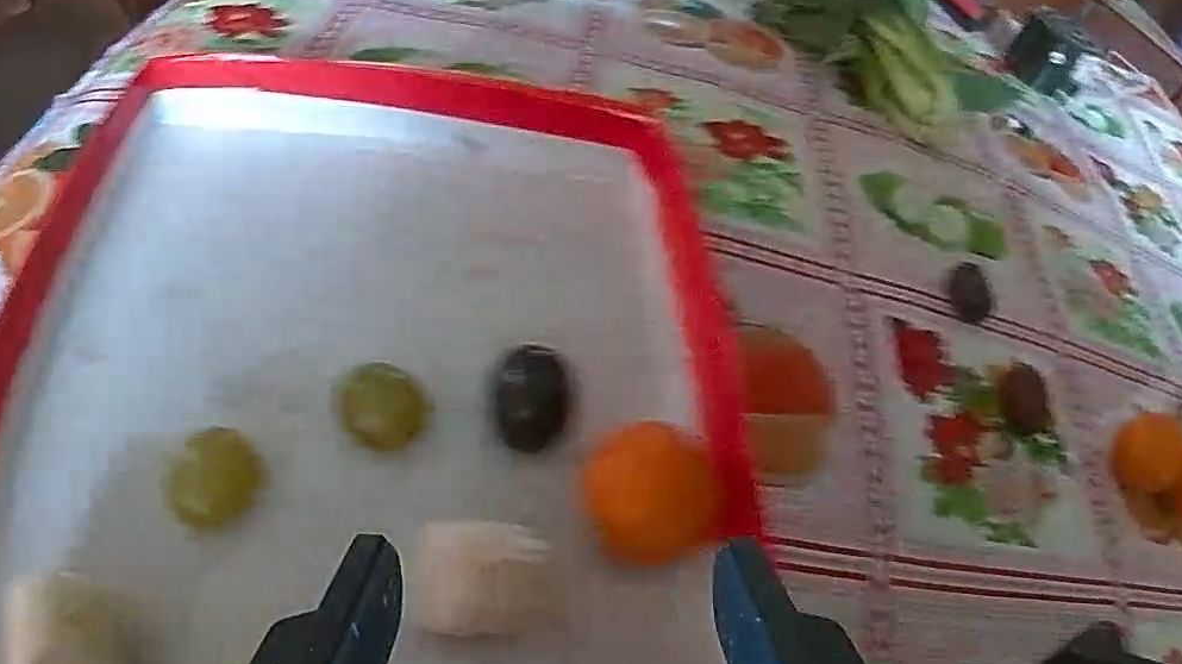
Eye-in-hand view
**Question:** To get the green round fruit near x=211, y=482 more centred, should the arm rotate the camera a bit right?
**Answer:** No

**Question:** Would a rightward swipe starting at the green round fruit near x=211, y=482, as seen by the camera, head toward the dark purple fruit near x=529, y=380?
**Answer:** Yes

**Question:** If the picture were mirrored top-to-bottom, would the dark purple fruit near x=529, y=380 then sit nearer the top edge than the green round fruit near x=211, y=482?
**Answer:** No

